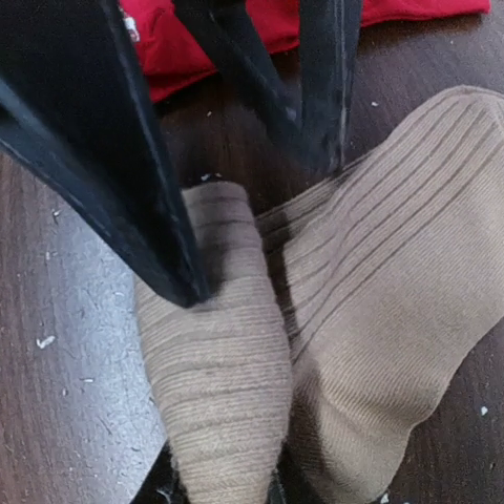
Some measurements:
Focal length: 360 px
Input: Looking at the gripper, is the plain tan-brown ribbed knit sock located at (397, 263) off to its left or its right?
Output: Should be right.
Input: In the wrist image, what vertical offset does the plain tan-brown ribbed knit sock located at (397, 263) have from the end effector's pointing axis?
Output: I'd say 4.2 centimeters up.
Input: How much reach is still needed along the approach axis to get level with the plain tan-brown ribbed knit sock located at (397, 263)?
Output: 3.0 centimeters in the pointing direction.
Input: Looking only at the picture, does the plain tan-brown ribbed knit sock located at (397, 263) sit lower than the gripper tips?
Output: No.
